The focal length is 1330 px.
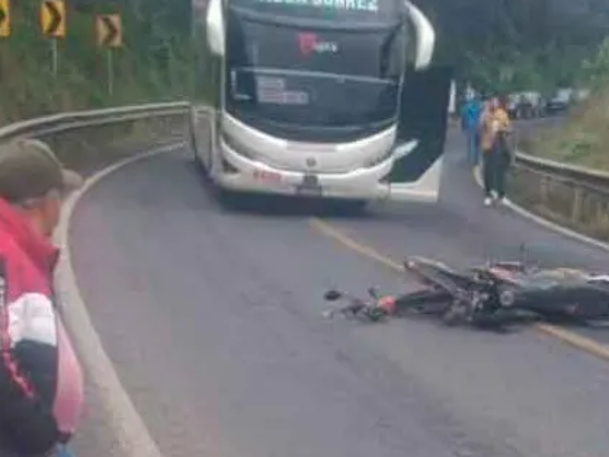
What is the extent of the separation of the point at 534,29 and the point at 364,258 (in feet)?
14.8

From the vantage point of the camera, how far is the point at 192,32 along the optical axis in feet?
61.3

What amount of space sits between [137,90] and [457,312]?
16231 millimetres

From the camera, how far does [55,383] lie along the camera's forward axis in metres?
3.36

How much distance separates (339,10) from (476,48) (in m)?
2.24

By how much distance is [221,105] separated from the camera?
15248 millimetres

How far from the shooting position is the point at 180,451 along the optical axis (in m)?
5.96

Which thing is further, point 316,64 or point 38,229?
point 316,64

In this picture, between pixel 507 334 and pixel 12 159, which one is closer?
pixel 12 159

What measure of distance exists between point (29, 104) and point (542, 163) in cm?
758

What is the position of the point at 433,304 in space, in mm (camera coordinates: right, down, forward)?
(912, 538, 9356)

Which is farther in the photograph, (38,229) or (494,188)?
(494,188)

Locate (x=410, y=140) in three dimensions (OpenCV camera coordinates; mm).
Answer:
(1248, -1034, 15578)

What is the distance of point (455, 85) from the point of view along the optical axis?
16.7 meters

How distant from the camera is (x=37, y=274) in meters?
3.32

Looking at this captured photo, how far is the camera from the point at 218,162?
1551 centimetres

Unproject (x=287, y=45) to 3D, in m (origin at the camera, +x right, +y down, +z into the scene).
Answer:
(-0.19, -2.04, 14.85)

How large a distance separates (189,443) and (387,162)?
938 cm

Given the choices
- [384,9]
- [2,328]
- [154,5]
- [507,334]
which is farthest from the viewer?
[154,5]

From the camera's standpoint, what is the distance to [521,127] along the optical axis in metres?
17.9

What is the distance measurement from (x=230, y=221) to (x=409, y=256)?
333cm

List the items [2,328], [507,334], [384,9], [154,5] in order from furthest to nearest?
[154,5]
[384,9]
[507,334]
[2,328]

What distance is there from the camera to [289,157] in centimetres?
1494
